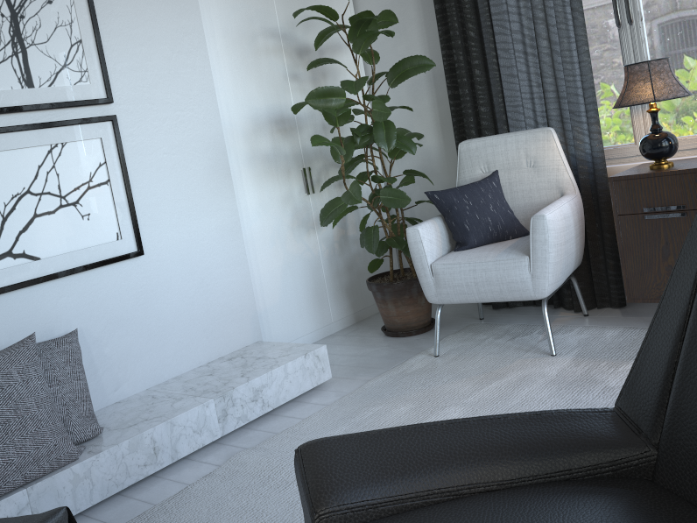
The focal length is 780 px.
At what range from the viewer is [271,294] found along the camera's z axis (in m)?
3.50

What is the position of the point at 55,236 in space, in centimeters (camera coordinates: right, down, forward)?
(-99, -8, 259)

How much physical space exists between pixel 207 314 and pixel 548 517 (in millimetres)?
2155

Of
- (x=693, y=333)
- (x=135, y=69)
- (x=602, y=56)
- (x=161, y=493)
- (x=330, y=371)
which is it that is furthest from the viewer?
(x=602, y=56)

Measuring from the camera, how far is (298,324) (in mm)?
3633

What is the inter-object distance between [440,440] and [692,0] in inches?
98.9

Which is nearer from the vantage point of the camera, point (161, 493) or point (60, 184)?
point (161, 493)

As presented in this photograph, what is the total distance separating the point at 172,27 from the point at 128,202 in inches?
29.2

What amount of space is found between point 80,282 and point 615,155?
2.25m

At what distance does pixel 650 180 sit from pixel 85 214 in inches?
79.0

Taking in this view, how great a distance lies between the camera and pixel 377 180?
3487 millimetres

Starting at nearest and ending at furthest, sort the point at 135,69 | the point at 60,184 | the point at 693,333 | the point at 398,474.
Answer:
the point at 693,333, the point at 398,474, the point at 60,184, the point at 135,69

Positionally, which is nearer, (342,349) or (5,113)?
(5,113)

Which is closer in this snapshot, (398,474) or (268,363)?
(398,474)

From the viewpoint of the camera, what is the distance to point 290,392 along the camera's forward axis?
2.89m

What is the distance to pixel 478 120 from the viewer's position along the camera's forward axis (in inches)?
142

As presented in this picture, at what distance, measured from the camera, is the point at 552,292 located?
9.60 feet

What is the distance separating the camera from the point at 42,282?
8.34ft

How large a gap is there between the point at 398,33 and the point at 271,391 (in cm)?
202

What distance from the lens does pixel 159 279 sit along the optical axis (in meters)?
2.92

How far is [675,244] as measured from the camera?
2.81 meters

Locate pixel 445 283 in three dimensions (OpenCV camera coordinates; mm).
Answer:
(378, 84, 3060)

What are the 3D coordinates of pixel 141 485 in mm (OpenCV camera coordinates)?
(-631, 681, 2401)
